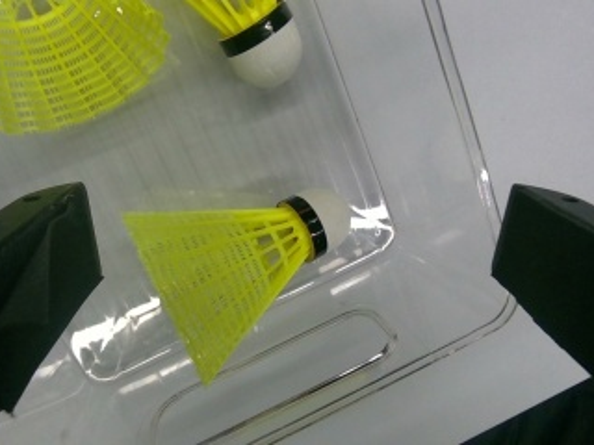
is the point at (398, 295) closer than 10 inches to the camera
Yes.
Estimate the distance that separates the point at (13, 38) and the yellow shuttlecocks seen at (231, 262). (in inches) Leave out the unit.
4.1
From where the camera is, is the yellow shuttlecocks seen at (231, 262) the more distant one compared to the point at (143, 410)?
No.
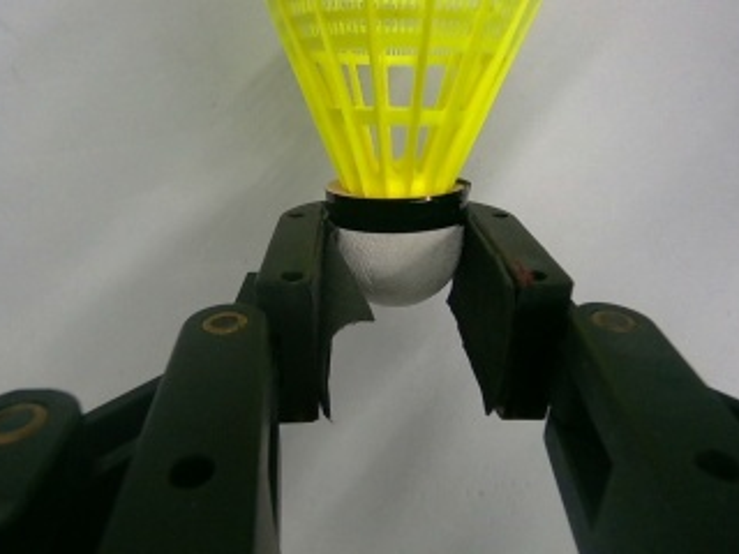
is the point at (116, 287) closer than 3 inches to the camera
No.
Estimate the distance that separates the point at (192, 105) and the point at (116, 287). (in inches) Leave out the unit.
2.0
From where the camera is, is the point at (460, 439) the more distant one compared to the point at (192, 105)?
Yes.
